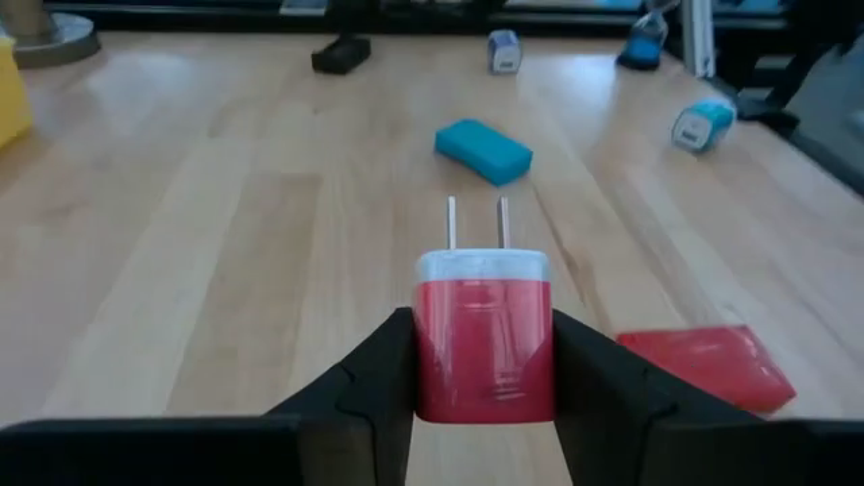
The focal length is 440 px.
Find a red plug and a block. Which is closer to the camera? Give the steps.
Red plug: at (482, 331), depth: about 8.6 cm
Block: at (702, 367), depth: about 17.6 cm
Comparison: 8.6 < 17.6
Closer to the camera: red plug
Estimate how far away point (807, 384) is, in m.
0.192
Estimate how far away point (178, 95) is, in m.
0.366
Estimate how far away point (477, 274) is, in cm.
8.8
